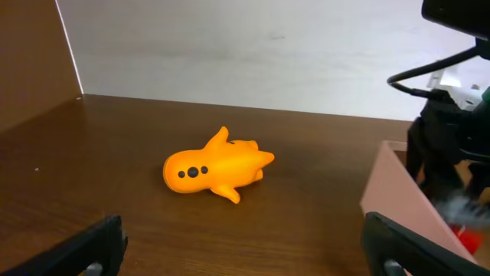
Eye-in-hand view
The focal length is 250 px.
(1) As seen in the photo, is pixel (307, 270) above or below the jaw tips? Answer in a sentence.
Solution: In the photo, pixel (307, 270) is below the jaw tips.
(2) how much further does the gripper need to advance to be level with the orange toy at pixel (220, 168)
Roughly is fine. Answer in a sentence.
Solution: Depth-wise, along the approach, the orange toy at pixel (220, 168) lies in front of the fingers by 20 cm.
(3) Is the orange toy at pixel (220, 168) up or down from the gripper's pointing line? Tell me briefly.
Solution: You'd move down.
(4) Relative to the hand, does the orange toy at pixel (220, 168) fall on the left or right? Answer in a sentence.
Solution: To bring the tool in line with the orange toy at pixel (220, 168), nudge it left.
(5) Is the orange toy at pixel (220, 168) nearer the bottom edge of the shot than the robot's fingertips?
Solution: No.
